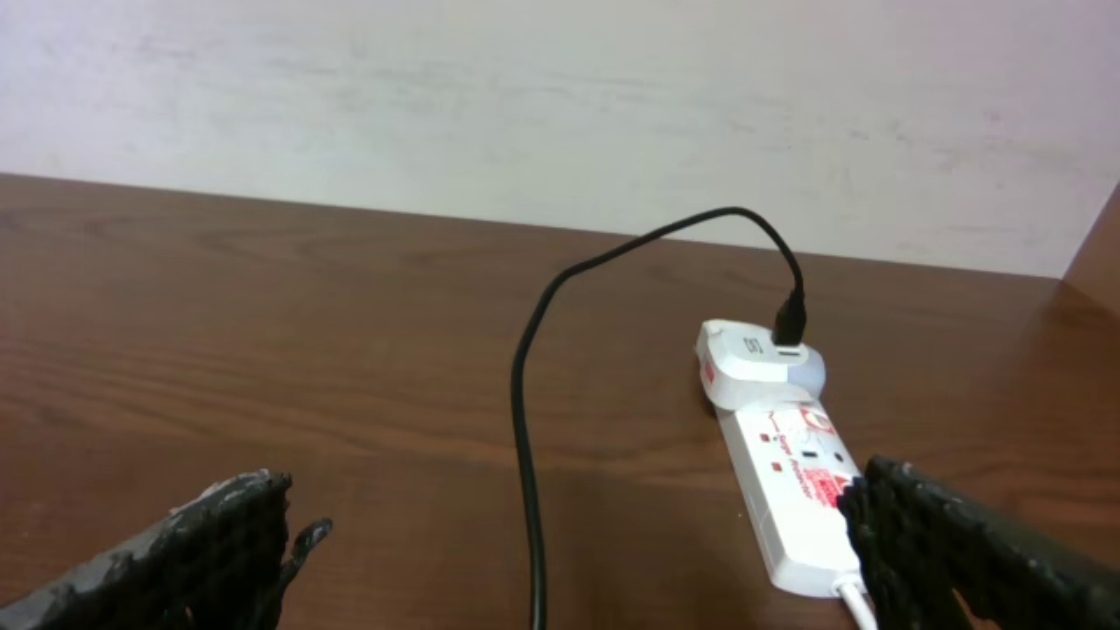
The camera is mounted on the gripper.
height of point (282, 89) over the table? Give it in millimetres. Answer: 117mm
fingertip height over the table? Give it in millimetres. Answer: 166mm
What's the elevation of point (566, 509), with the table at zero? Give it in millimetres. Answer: 0mm
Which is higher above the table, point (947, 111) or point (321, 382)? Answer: point (947, 111)
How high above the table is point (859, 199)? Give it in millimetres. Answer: 61mm
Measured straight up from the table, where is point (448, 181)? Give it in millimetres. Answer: 38mm
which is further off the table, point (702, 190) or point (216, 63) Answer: point (216, 63)
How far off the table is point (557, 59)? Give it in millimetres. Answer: 168mm
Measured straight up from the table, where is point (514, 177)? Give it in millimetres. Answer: 49mm
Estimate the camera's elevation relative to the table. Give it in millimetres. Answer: 245mm
